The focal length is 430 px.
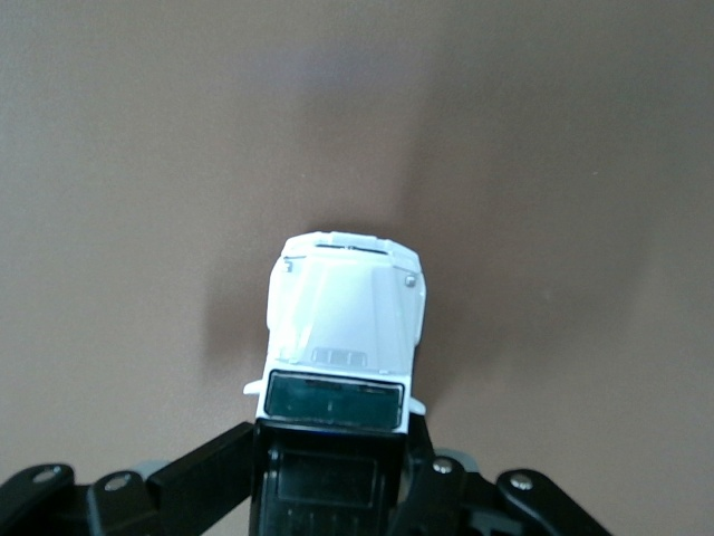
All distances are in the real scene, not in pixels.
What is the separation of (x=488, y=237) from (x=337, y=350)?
71 millimetres

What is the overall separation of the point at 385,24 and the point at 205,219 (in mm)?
96

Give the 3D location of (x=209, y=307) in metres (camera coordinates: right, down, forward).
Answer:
(-0.059, 0.015, 0.168)

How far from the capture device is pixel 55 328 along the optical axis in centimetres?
17.2

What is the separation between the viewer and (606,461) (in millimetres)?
172

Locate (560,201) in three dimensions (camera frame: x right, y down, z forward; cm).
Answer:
(7.3, -2.5, 15.7)

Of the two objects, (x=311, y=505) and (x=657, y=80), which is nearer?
(x=311, y=505)

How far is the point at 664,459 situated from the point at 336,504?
0.137 meters

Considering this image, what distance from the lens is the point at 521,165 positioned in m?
0.155

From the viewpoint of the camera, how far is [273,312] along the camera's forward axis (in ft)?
0.463

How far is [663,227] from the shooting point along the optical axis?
6.17 inches

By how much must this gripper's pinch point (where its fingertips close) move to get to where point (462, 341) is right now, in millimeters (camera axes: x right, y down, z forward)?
(50, -32, 2)

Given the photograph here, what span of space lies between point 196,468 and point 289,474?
0.025m

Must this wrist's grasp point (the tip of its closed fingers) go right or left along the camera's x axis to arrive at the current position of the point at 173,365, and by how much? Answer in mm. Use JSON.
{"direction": "left", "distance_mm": 64}

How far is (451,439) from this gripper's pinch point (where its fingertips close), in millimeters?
49

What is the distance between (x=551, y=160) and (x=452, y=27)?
0.058m

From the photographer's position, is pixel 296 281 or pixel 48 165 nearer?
pixel 296 281

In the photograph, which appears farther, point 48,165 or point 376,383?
point 48,165

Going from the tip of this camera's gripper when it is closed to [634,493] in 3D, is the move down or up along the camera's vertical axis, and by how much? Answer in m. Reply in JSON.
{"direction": "down", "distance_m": 0.031}

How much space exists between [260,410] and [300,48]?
0.402 feet

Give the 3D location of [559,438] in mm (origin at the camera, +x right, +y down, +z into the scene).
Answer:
(80, 67, 171)

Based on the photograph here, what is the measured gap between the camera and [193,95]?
156 millimetres

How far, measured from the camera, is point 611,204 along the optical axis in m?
0.156

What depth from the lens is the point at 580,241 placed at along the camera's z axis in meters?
0.159

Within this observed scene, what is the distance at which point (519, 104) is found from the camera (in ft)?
0.499
